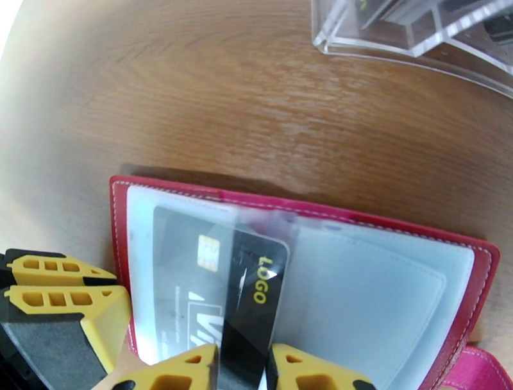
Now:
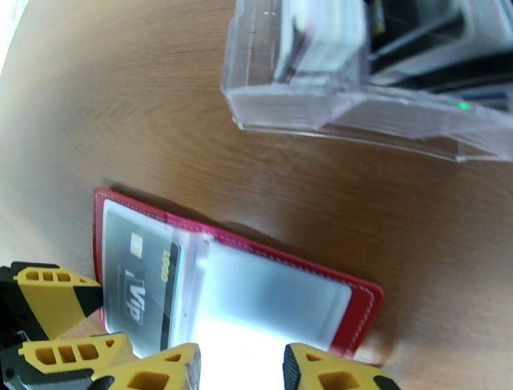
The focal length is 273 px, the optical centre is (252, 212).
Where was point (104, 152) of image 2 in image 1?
[125, 101]
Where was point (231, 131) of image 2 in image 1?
[310, 56]
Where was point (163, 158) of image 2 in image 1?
[213, 94]
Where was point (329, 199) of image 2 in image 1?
[437, 140]
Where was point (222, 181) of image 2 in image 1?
[302, 117]
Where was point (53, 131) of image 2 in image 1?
[59, 93]
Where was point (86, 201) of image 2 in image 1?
[98, 167]
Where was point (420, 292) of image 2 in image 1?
out of view
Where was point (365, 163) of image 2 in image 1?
[467, 101]
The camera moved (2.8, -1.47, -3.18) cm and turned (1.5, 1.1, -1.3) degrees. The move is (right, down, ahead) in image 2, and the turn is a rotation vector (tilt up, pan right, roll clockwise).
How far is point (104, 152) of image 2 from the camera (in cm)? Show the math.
Same point in image 1: (125, 101)
Lens distortion: too large to triangulate
Estimated depth ≈ 14.0 cm
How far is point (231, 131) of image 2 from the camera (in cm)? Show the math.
Same point in image 1: (310, 56)
Lens distortion: too large to triangulate
Estimated depth ≈ 11.0 cm
